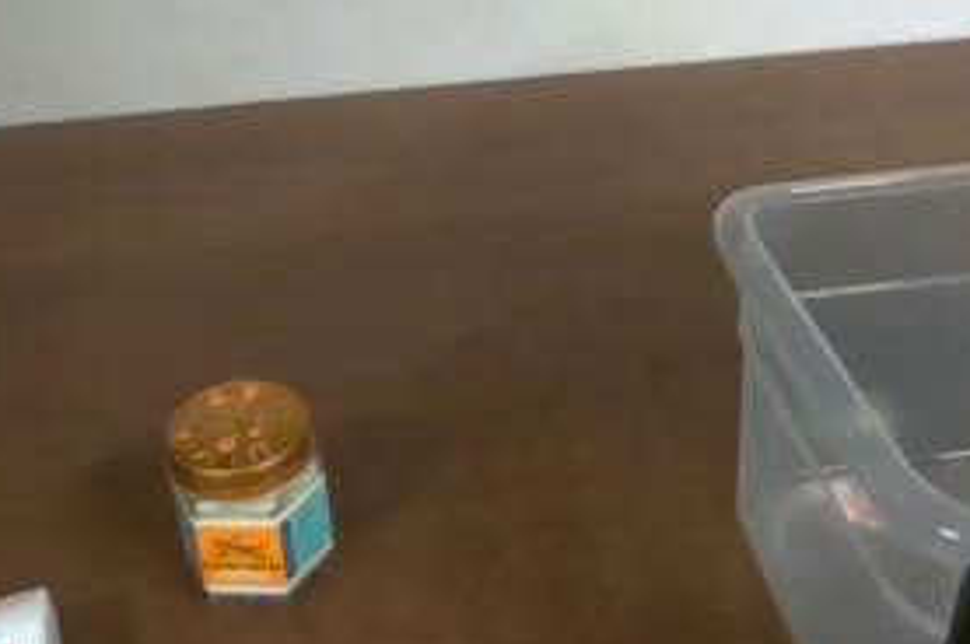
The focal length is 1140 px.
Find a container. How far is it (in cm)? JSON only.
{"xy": [239, 432], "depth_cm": 30.5}
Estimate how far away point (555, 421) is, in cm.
38.0
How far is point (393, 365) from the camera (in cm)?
41.3
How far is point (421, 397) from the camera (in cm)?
39.6
